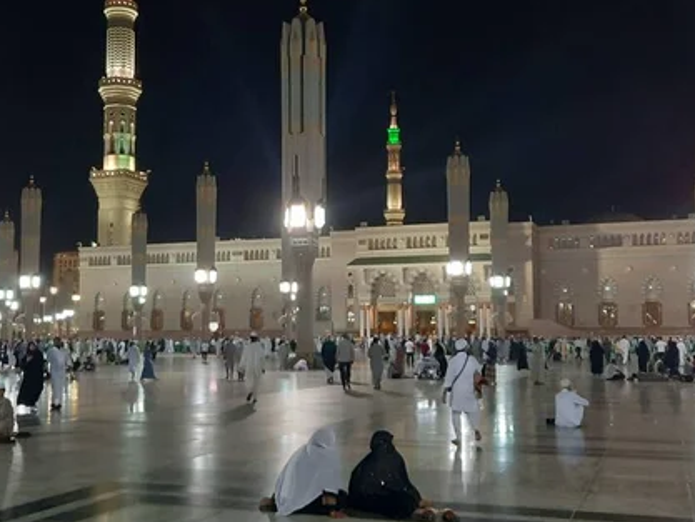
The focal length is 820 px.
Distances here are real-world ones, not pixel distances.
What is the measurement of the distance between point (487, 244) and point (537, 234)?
3.81m

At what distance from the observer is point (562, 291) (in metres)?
58.4

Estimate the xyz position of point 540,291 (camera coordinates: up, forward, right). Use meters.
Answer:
(-2.15, 58.68, 13.72)

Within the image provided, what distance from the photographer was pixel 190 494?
628 centimetres

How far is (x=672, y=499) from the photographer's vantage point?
6.17m

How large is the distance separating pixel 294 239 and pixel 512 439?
567 inches

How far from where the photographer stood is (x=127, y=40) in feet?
214

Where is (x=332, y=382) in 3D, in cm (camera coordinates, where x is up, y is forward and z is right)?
(-285, 1912, -35)

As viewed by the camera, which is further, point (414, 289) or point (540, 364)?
point (414, 289)

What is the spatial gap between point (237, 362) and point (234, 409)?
10.6 metres

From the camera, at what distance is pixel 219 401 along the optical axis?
14.6m

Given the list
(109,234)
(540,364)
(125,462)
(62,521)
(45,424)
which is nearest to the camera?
(62,521)

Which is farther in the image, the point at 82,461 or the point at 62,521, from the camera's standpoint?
the point at 82,461

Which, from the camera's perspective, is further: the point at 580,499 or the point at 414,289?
the point at 414,289

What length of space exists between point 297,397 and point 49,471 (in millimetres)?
8118

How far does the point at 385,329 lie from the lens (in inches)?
2319

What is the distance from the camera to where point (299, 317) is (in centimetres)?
2451

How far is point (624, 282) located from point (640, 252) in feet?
7.60

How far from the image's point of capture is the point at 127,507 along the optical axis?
582 centimetres

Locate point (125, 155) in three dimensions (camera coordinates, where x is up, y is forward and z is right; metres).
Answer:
(8.63, 67.08, -18.25)

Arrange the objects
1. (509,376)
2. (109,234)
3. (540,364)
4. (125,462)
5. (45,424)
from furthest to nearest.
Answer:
(109,234) → (509,376) → (540,364) → (45,424) → (125,462)

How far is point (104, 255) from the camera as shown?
68.3 meters

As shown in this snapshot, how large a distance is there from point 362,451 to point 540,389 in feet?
33.6
